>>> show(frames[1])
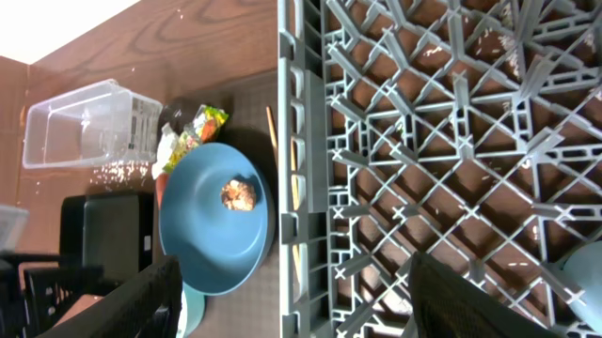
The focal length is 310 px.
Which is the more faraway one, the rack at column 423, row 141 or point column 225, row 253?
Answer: Point column 225, row 253
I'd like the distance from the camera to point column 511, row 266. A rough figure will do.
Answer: Roughly 27 cm
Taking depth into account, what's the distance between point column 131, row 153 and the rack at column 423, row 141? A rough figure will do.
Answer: Roughly 44 cm
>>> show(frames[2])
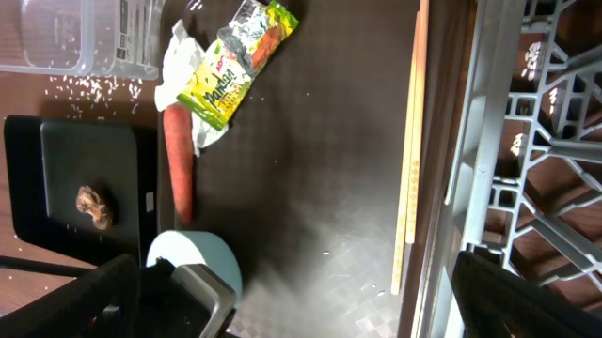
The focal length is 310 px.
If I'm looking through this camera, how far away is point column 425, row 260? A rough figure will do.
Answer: Roughly 26 cm
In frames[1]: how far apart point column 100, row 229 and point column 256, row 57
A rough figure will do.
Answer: Roughly 48 cm
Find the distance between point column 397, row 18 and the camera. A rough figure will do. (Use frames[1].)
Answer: Roughly 33 cm
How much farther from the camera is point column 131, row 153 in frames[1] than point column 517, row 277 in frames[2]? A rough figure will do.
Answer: 42 cm
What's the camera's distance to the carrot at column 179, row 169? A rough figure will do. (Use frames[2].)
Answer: Roughly 34 cm
